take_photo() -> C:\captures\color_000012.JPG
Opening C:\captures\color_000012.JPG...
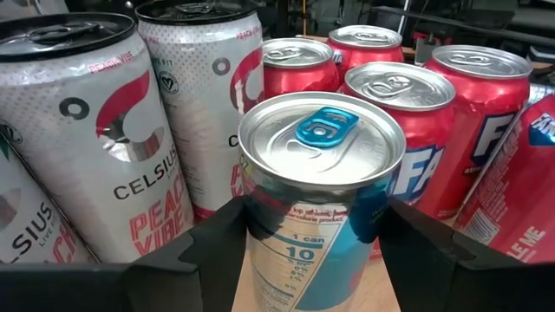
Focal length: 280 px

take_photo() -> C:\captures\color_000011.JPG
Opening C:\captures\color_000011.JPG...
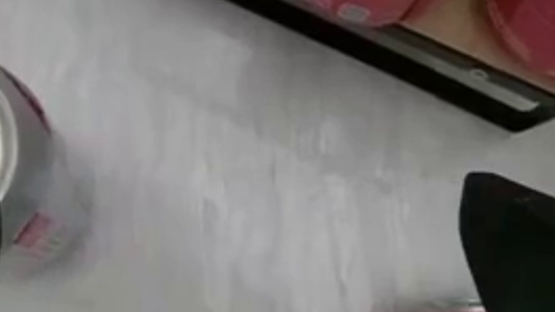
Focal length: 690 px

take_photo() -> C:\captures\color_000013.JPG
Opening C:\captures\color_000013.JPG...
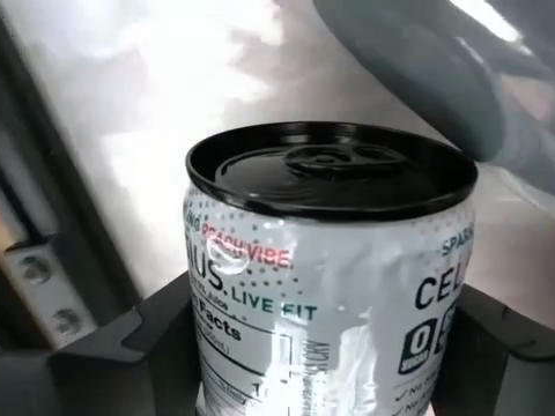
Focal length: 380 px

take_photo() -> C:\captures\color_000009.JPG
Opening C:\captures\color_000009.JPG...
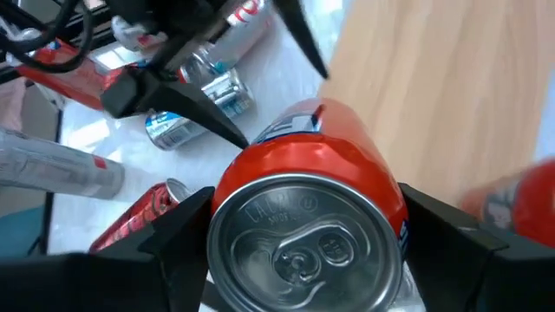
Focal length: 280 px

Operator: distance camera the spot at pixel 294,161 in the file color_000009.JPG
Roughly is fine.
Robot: Maybe 8 centimetres.
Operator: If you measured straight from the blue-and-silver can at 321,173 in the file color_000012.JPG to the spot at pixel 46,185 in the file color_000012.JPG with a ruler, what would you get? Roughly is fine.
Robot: Straight line: 11 centimetres.
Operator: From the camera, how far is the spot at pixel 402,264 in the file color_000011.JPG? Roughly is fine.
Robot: About 31 centimetres.
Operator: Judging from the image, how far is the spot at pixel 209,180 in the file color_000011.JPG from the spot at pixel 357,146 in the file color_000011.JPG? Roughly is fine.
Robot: Straight line: 7 centimetres.
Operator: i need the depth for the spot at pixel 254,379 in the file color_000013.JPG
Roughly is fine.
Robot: 7 centimetres or so.
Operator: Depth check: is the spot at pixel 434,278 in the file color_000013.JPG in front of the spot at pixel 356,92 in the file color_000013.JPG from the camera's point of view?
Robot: Yep.
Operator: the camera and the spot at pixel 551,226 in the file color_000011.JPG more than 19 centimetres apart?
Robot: Nope.
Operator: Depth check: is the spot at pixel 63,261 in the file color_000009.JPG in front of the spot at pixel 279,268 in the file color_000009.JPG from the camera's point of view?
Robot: Yep.
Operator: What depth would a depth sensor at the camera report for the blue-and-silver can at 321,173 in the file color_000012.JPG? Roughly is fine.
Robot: I'd estimate 7 centimetres.
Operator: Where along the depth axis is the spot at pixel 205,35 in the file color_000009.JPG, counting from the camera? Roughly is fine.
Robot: About 19 centimetres from the camera.
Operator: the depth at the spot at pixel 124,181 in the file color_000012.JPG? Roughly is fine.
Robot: I'd say 12 centimetres.
